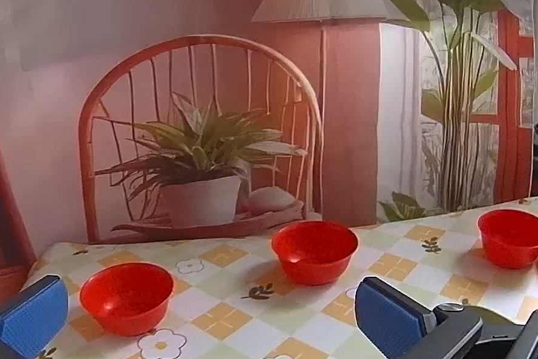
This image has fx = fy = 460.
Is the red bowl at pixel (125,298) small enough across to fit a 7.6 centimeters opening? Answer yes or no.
No.

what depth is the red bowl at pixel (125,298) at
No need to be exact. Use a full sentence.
From the lens, the red bowl at pixel (125,298) is about 58 centimeters away.

